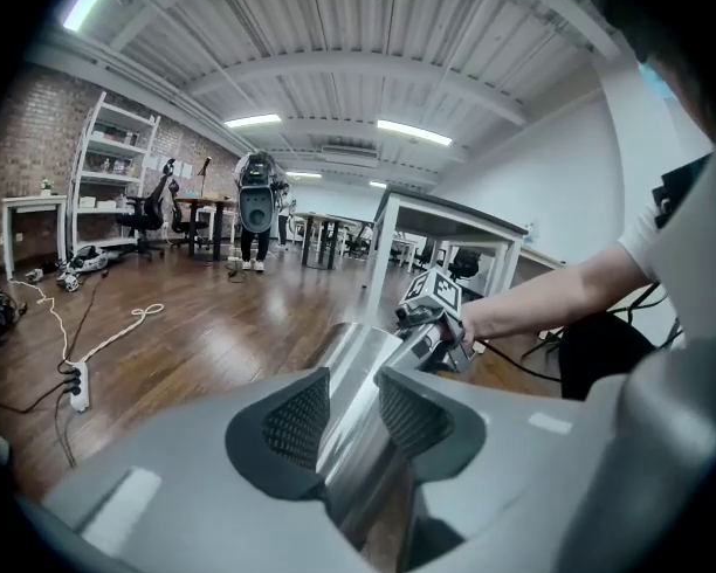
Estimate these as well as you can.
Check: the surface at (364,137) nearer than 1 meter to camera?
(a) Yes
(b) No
b
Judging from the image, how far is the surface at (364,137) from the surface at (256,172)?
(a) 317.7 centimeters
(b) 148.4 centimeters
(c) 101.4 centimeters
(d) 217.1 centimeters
d
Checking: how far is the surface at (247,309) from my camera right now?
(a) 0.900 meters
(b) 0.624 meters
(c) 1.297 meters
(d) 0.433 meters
a
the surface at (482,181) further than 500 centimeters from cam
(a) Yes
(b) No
b
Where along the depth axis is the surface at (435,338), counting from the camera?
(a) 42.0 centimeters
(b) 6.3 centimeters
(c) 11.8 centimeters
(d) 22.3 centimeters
d
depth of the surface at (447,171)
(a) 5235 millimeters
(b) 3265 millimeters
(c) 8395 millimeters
b
